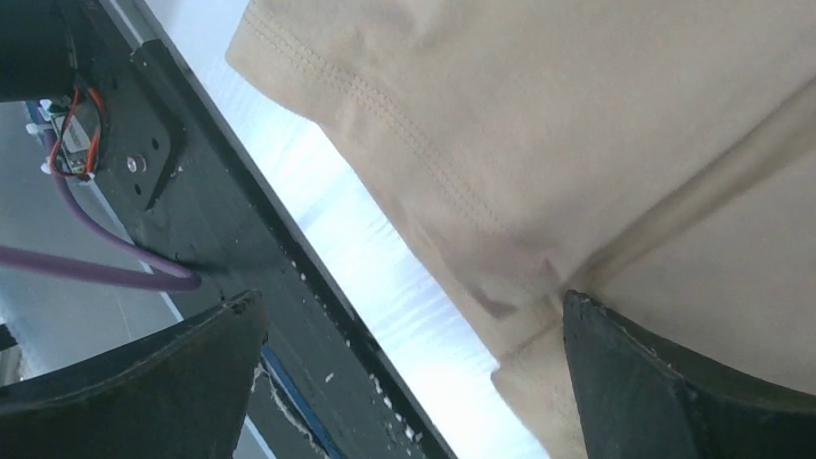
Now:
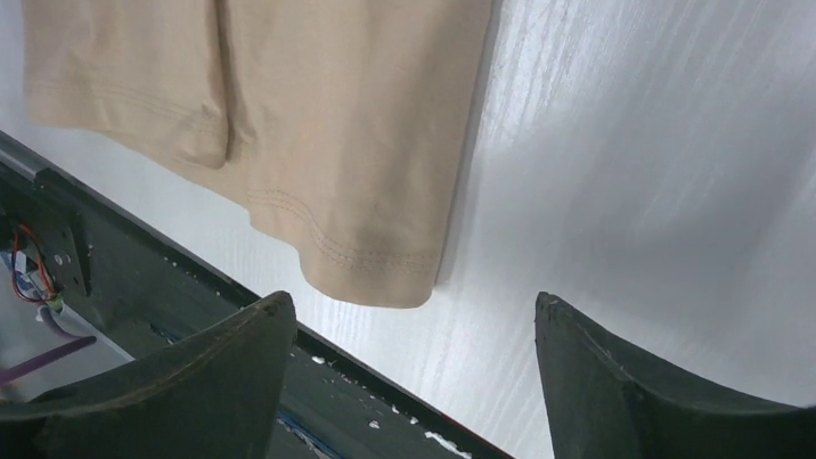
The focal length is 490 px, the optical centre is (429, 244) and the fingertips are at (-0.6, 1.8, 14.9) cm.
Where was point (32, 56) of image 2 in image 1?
out of view
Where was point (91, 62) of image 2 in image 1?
[379, 57]
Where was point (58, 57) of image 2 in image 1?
[336, 24]
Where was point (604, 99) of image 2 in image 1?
out of view
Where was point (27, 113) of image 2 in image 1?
[238, 60]
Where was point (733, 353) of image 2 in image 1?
out of view
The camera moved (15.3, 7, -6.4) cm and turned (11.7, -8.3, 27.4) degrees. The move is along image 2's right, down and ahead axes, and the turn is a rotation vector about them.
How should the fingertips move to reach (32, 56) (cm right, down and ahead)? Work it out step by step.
In image 1: out of view, so can't triangulate
Depth by eye ≈ 24.5 cm
Right of the camera ≈ -20.1 cm
Down from the camera ≈ -9.5 cm
Offset = (right, down, depth) - fingertips = (-20.1, -9.5, 24.5) - (-0.6, 1.8, 14.9) = (-19.5, -11.3, 9.6) cm
Between the fingers? no
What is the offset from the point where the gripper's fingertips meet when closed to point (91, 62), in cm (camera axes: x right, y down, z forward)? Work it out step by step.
In image 1: (379, 57)
Lens distortion: small
Without the rotation = (379, 57) rotated by (-11.7, 8.3, -27.4) degrees = (396, 188)
Parallax in x = 396 - 91 = 305 px
Pixels from centre = 396 - 429 = -33 px
Depth = (focal length · move right - pixels from centre · move ahead) / parallax = (490 · 15.3 - (-33) · (-6.4)) / 305 = (7497 - 211.2) / 305 = 7285.8 / 305 = 23.9 cm
Right of the camera ≈ -16.7 cm
Down from the camera ≈ -9.0 cm
Offset = (right, down, depth) - fingertips = (-16.7, -9.0, 23.9) - (-0.6, 1.8, 14.9) = (-16.1, -10.8, 9.0) cm
Between the fingers? no
